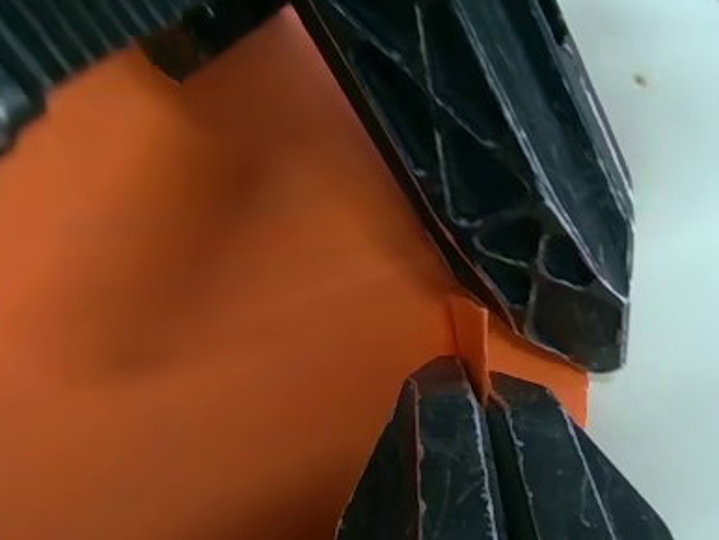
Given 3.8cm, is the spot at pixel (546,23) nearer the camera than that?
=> No
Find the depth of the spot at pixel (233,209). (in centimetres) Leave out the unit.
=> 10.8
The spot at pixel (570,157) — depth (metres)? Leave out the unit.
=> 0.095
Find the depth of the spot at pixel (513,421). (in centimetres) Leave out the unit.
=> 7.9
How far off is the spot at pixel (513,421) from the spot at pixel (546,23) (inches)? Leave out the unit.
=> 1.9
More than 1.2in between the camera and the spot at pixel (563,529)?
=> Yes
